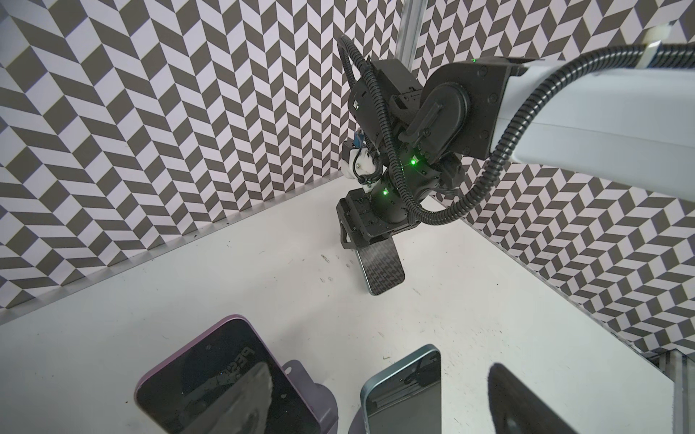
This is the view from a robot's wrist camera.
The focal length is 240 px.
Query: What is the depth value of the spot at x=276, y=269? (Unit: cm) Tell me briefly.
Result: Its depth is about 40.6 cm.
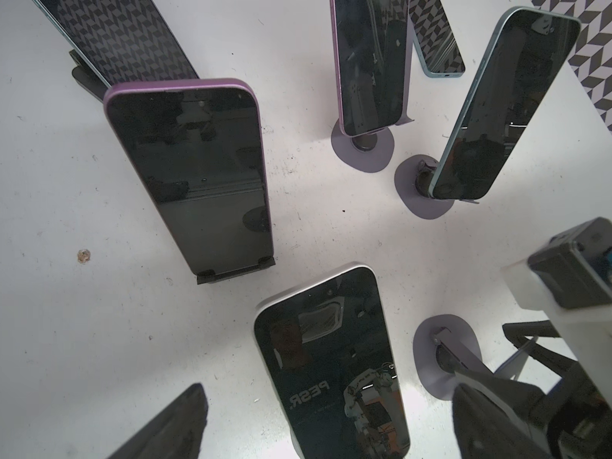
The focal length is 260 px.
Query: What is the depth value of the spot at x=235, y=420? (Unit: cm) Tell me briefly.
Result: Its depth is about 22.4 cm.
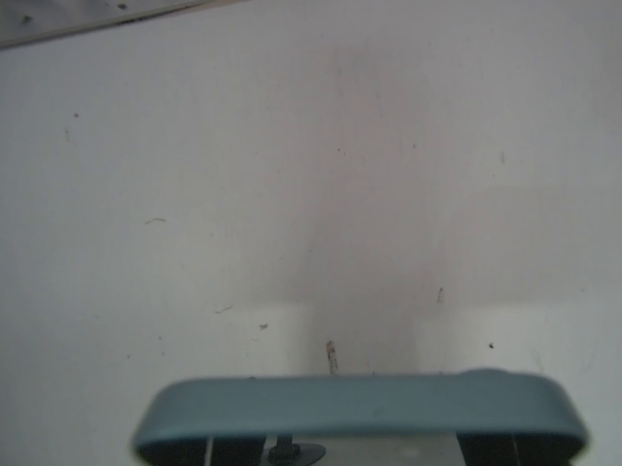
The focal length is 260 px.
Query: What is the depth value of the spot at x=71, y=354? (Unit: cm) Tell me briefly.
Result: Its depth is about 14.9 cm.
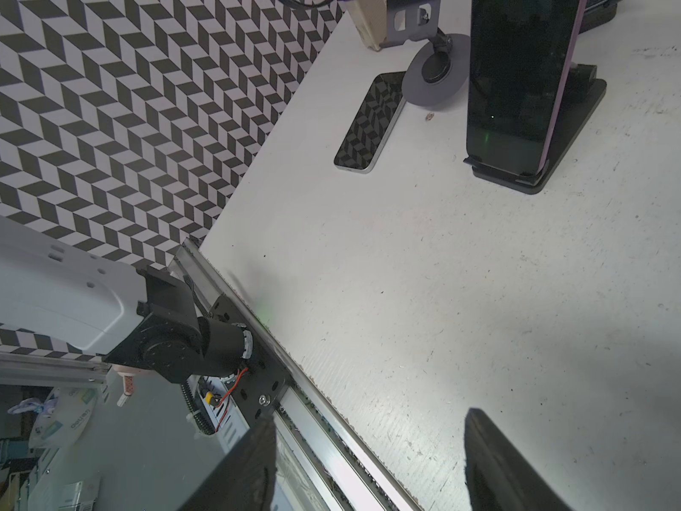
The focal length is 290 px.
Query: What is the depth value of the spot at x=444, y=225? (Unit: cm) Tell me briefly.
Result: Its depth is about 28.9 cm.
